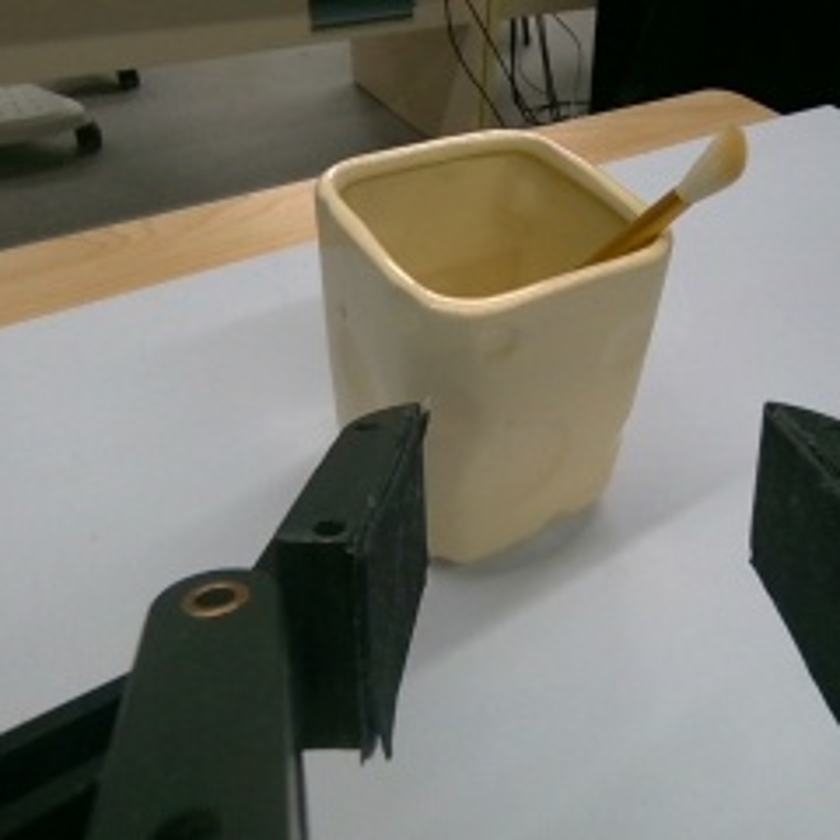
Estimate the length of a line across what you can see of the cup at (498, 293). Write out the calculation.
Actual span ~ 12.7 cm
Edge pixels: (479, 136), (529, 532)
Span in the image = sqrt((529 - 479)**2 + (532 - 136)**2) = 399 px
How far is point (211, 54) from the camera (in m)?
1.27
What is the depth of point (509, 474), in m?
0.22
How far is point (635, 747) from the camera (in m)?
0.21
